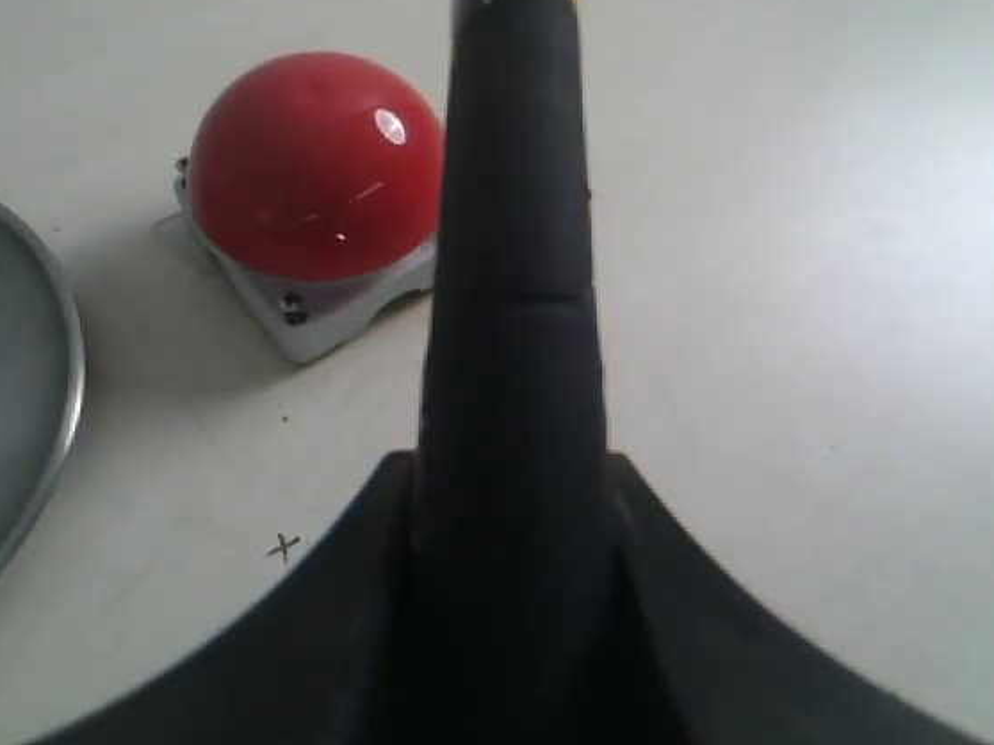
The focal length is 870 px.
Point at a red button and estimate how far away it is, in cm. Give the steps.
Pixel: (314, 163)
Endpoints: (315, 54), (315, 280)
Size in the image = 280 - 54 = 226 px
Actual size: about 7.7 cm
Depth = focal length * actual size / size in the image = 870 * 7.7 / 226 = 29.6 cm
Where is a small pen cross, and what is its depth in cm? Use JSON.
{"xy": [284, 549], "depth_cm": 27.9}
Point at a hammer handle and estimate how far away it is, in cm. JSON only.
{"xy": [510, 280], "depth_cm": 9.1}
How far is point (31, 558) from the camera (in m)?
0.27
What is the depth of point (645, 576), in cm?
8.0
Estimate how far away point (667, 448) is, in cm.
31.5
